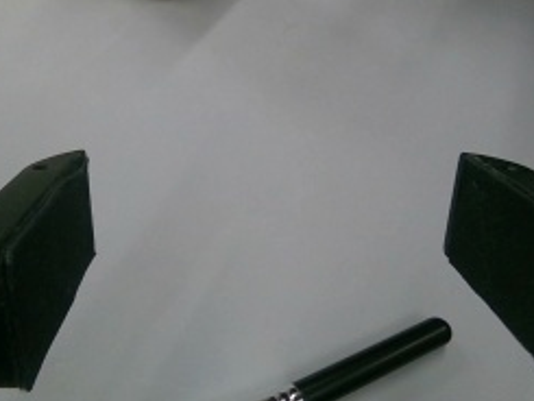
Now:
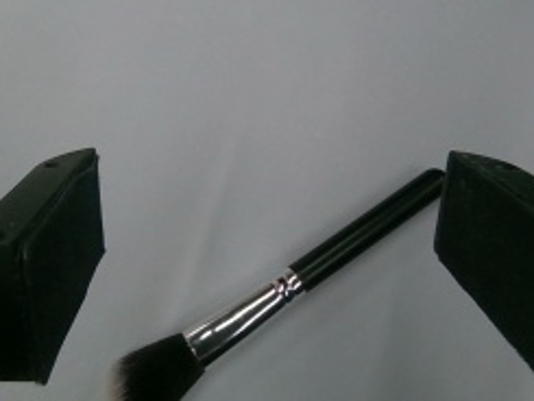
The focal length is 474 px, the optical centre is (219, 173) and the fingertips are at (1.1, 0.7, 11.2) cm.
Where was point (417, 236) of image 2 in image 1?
[426, 380]
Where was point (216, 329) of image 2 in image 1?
out of view
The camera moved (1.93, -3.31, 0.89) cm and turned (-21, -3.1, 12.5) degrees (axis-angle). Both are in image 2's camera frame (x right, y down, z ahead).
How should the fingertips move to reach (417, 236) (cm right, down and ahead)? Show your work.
Match in image 1: (426, 380)
Lens distortion: small
With the camera's turn undone = (426, 380) rotated by (21, 3.1, -12.5) degrees = (462, 150)
Parallax in y = 150 - 236 = -86 px
Pixels from centre = 150 - 173 = -23 px
Depth = (focal length * move down - pixels from centre * move ahead) / parallax = (474 * (-3.31) - (-23) * 0.89) / (-86) = (-1568.94 - (-20.47)) / (-86) = -1548.47 / (-86) = 18.0 cm
Right of the camera = (x - centre x) * depth / focal length = (417 - 219) * 18.0 / 474 = 7.5 cm
Down from the camera = (y - centre y) * depth / focal length = (236 - 173) * 18.0 / 474 = 2.4 cm
From the fingertips = (right, down, depth) - fingertips = (7.5, 2.4, 18.0) - (1.1, 0.7, 11.2) = (6.4, 1.7, 6.8) cm
Would closing now pinch that exact spot? no
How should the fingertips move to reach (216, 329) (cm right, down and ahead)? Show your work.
Match in image 1: out of view, so can't triangulate
Depth by eye ~ 17.3 cm
Right of the camera = (x - centre x) * depth / focal length = (216 - 219) * 17.3 / 474 = -0.1 cm
Down from the camera = (y - centre y) * depth / focal length = (329 - 173) * 17.3 / 474 = 5.7 cm
From the fingertips = (right, down, depth) - fingertips = (-0.1, 5.7, 17.3) - (1.1, 0.7, 11.2) = (-1.2, 5.0, 6.1) cm
Would closing now pinch that exact spot? no
